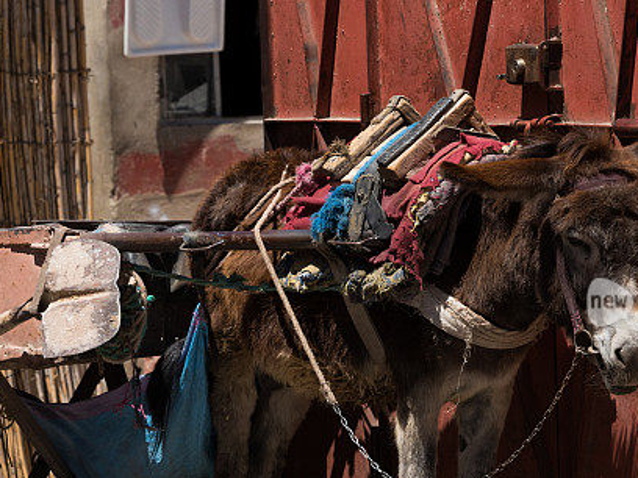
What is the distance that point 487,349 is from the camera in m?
6.96

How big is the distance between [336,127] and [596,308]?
2513 mm

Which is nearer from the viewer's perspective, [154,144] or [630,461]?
[630,461]

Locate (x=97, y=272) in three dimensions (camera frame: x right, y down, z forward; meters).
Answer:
(-0.91, 0.14, 7.21)

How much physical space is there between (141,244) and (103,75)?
5.19 meters

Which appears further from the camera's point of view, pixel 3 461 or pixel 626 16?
pixel 3 461

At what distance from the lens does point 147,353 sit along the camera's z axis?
330 inches

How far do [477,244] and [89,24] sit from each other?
239 inches

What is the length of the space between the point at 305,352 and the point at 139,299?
2.46 feet

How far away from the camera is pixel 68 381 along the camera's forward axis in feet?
37.5

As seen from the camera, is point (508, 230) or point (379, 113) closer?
point (508, 230)

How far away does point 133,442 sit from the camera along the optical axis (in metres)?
7.90

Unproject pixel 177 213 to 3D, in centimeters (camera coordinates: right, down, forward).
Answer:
(-103, -19, 1278)

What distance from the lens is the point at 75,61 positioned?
1215cm

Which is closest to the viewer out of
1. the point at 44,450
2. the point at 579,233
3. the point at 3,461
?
the point at 579,233

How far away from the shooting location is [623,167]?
645cm

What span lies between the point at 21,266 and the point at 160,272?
24.1 inches

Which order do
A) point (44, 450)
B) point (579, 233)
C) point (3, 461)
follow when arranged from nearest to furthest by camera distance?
point (579, 233) → point (44, 450) → point (3, 461)

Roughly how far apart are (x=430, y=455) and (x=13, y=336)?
199 centimetres

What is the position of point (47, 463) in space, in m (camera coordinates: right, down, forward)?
(-1.26, 1.04, 8.09)

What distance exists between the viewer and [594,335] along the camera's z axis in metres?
6.38

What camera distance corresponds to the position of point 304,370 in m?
7.66

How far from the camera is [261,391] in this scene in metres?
8.13
